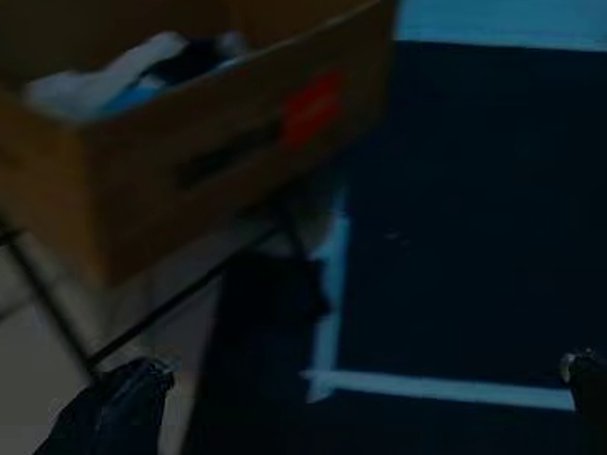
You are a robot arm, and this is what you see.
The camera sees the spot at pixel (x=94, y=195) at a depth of 57.3 cm.
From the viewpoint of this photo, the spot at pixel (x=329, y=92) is 75.9 cm away.
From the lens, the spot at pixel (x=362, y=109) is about 83.0 cm away.
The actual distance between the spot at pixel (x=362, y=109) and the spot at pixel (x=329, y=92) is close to 8.3 cm.
